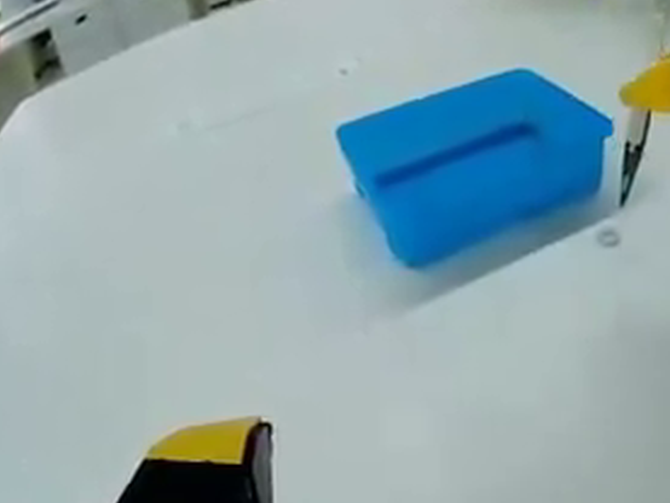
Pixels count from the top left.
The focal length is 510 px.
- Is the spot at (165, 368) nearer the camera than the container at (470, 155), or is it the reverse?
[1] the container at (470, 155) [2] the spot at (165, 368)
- [2]
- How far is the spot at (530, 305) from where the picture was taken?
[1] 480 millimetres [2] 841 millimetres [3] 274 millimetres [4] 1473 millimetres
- [3]
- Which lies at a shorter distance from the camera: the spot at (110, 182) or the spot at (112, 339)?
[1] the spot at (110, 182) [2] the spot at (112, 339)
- [2]
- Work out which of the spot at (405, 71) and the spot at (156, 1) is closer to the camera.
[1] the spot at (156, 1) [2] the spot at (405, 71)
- [2]
